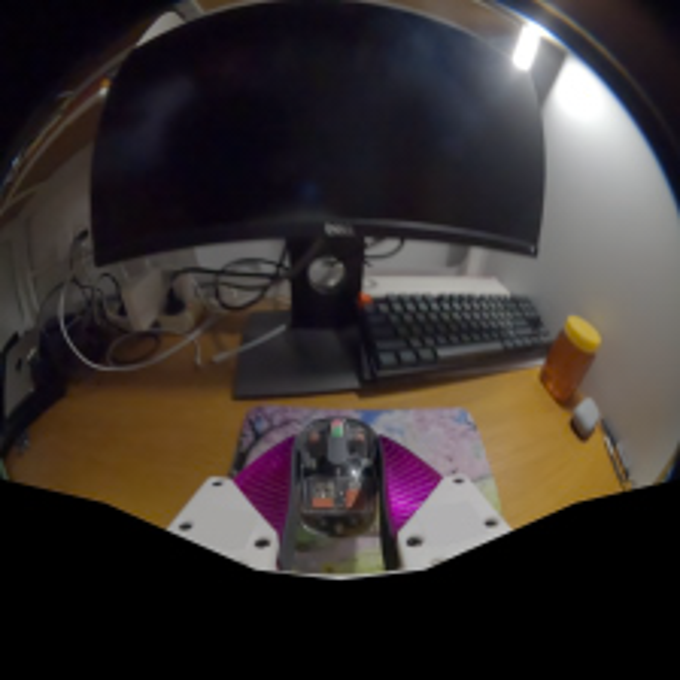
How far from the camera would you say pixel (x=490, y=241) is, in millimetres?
257 millimetres

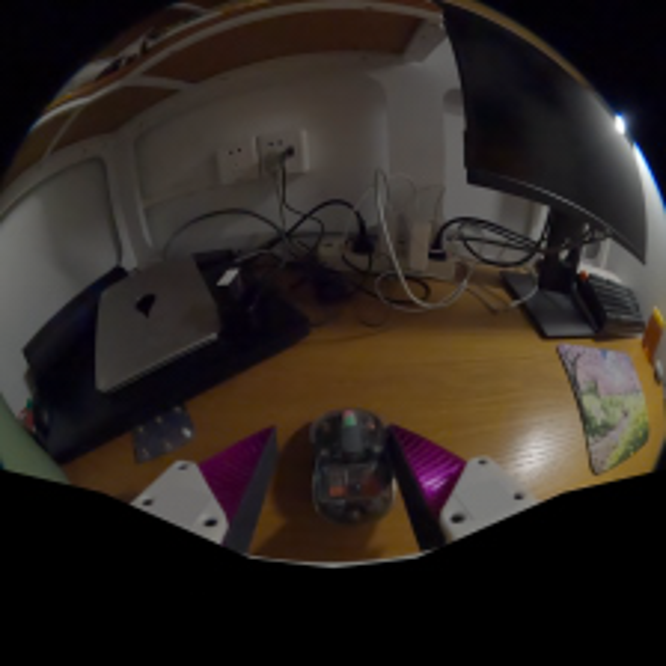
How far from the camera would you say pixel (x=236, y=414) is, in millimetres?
224 millimetres

